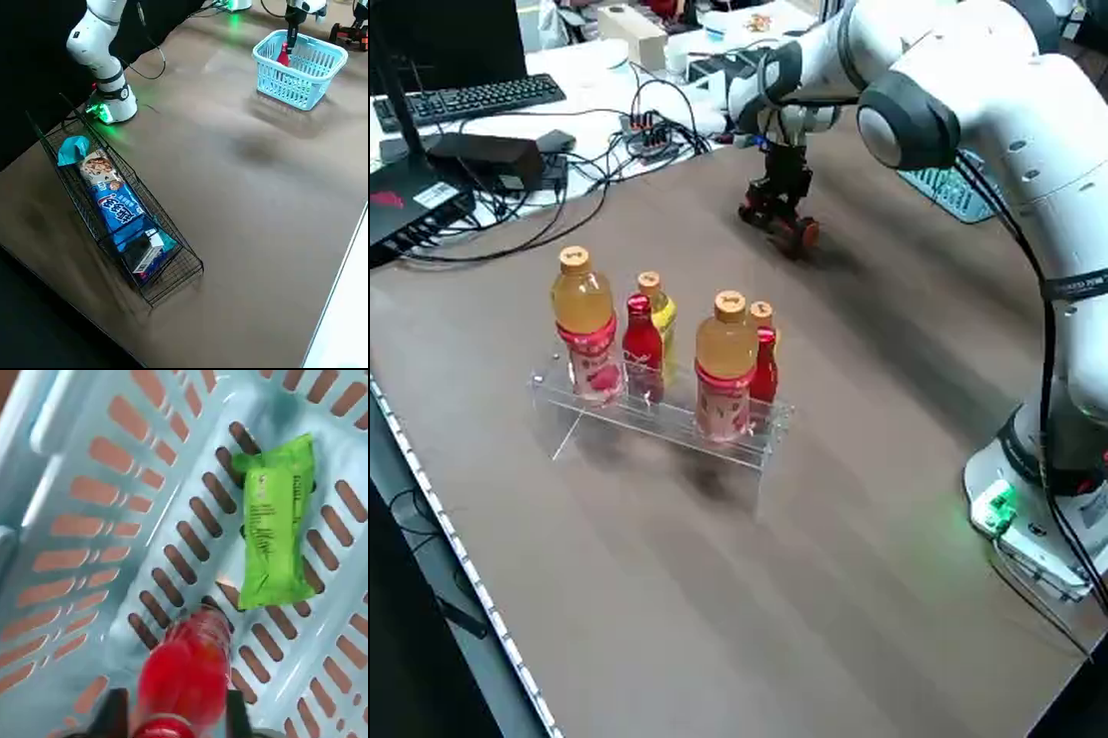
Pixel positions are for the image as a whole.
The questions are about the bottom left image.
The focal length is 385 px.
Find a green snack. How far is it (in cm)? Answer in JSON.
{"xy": [275, 536], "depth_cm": 26.4}
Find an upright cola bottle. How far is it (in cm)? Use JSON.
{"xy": [177, 683], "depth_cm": 16.6}
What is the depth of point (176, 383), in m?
0.210
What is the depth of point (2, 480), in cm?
13.9
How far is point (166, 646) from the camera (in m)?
0.195
